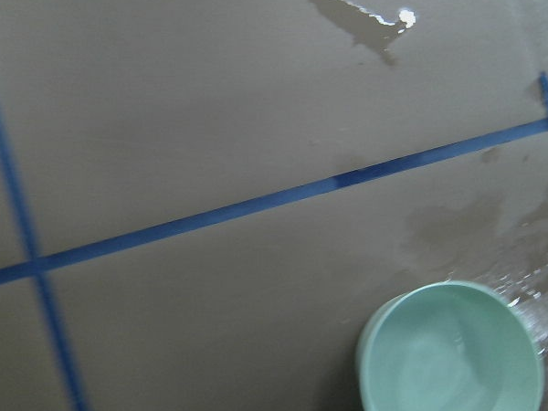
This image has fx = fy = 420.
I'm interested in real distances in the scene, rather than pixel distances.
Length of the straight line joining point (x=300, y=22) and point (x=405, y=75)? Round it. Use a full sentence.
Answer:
distance from point (x=300, y=22) to point (x=405, y=75) is roughly 9 cm
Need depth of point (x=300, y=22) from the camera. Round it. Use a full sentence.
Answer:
In camera coordinates, point (x=300, y=22) has a depth of 31 cm.
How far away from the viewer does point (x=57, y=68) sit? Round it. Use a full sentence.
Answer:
Measured from the camera, point (x=57, y=68) is 29 cm away.
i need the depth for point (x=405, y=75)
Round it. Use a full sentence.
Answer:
From the look of it, point (x=405, y=75) is 32 cm from the camera.
